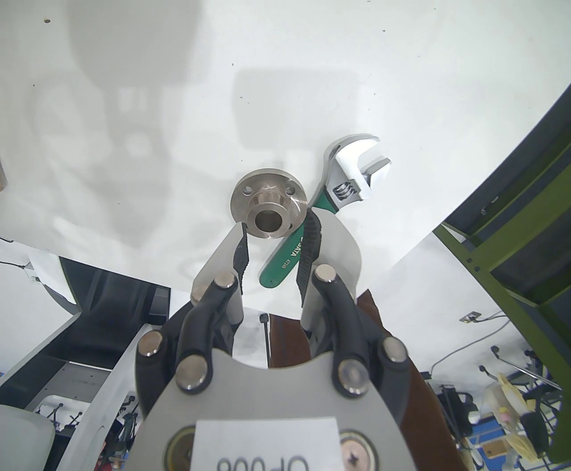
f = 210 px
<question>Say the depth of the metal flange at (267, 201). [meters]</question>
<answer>About 0.139m</answer>
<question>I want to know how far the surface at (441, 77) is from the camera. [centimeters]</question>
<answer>About 11.2cm</answer>
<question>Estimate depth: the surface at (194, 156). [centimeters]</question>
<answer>About 14.3cm</answer>
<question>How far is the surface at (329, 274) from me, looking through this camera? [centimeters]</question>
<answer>About 8.4cm</answer>
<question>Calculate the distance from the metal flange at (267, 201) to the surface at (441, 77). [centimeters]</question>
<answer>About 12.5cm</answer>
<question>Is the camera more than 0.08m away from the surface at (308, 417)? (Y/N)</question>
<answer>N</answer>
